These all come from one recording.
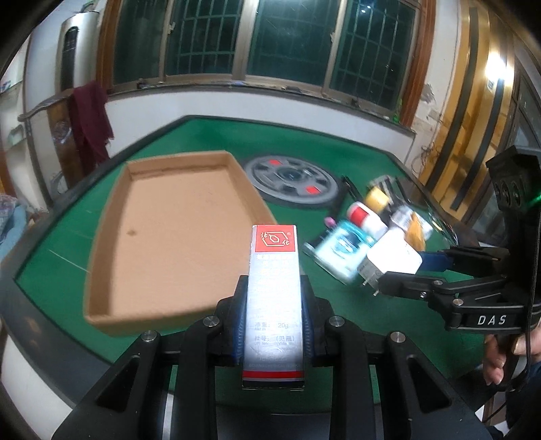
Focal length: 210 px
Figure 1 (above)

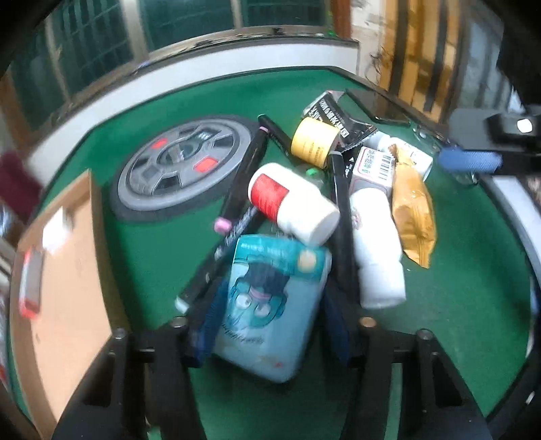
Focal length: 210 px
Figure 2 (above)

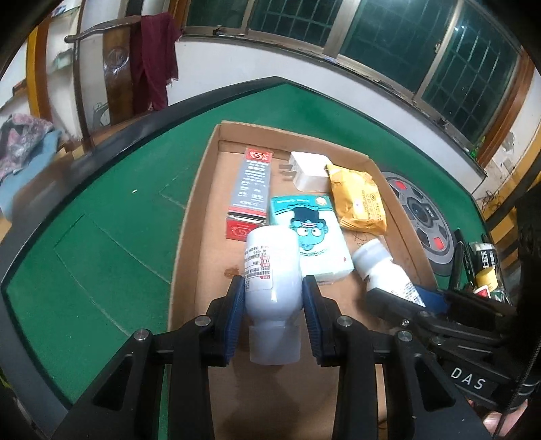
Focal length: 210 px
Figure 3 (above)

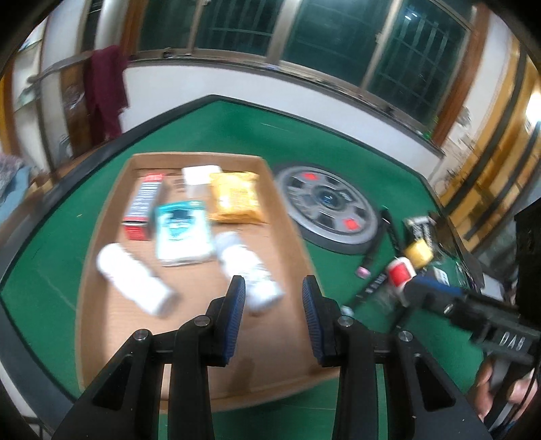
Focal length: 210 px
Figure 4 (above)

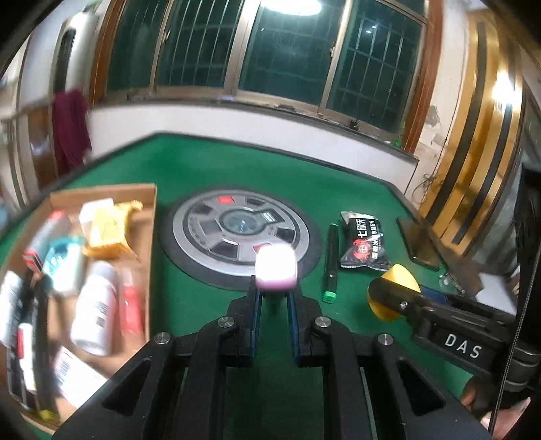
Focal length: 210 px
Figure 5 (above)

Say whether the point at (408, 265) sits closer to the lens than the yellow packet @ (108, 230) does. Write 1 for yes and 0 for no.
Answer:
0
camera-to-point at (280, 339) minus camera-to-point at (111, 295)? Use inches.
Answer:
I'd say 1.5 inches.
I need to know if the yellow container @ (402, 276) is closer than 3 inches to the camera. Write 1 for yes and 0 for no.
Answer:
0
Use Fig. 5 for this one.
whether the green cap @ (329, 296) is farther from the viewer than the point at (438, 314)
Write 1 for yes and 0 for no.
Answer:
1
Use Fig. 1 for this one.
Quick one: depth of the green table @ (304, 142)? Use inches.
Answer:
Roughly 26.3 inches.
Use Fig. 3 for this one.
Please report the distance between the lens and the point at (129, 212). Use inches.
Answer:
The point at (129, 212) sits about 5.8 inches away.
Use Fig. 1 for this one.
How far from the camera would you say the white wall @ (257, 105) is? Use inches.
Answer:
The white wall @ (257, 105) sits about 48.3 inches away.
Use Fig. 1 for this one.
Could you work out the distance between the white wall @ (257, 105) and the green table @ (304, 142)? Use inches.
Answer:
About 31.7 inches.
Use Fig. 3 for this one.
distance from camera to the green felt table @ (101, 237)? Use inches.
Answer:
5.0 inches from the camera.
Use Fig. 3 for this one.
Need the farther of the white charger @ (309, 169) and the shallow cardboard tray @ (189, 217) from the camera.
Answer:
The white charger, it's more distant.
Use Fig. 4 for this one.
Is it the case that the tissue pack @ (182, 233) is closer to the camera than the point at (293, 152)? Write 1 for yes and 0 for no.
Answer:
1
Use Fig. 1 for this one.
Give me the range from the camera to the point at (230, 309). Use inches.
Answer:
It's roughly 3.5 inches from the lens.
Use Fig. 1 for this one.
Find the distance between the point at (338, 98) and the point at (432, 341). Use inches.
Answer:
Around 59.6 inches.
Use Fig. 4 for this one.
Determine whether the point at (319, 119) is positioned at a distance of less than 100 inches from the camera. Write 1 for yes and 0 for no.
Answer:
1
